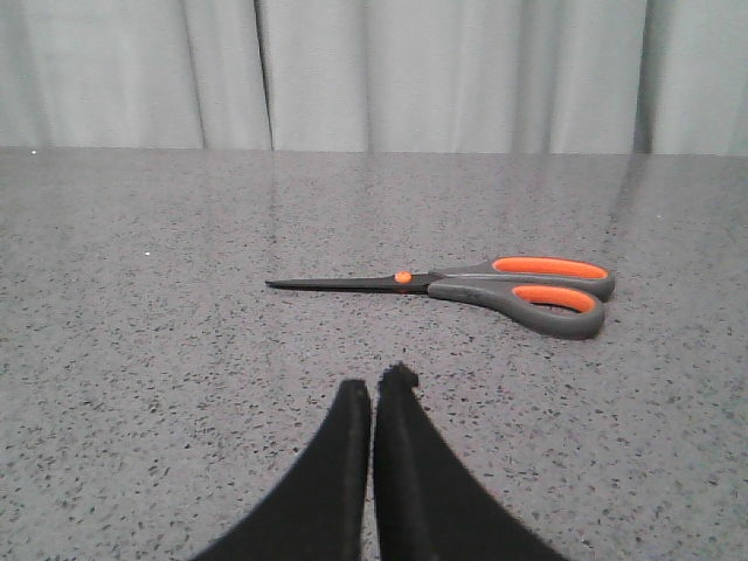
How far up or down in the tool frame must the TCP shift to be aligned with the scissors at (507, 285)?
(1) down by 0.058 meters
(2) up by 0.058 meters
(1) down by 0.058 meters
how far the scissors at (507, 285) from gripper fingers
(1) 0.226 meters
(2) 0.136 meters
(1) 0.226 meters
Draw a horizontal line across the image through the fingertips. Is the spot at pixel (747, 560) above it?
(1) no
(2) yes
(1) no
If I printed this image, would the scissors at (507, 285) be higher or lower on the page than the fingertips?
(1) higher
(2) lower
(1) higher
